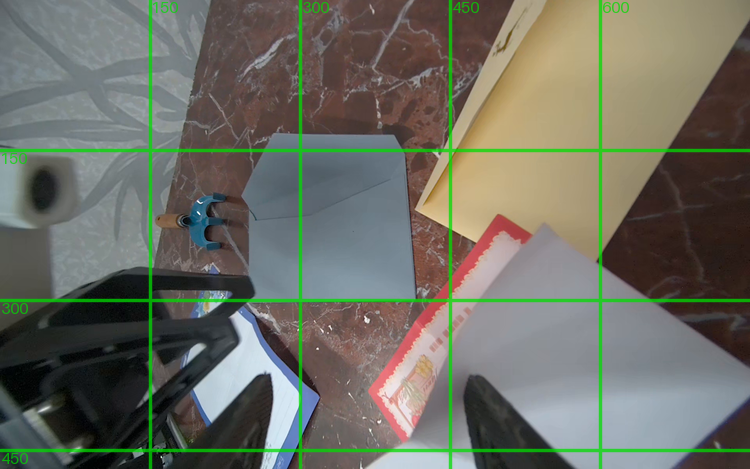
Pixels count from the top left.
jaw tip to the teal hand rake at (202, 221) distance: 391 millimeters
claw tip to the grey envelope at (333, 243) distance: 165 millimeters
